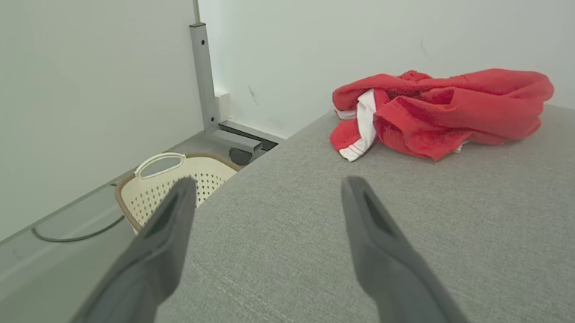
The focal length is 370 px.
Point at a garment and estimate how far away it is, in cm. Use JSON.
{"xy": [444, 110], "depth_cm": 33.3}
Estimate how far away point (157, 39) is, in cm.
84.9
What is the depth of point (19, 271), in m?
0.754
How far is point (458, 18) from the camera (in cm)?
65.0
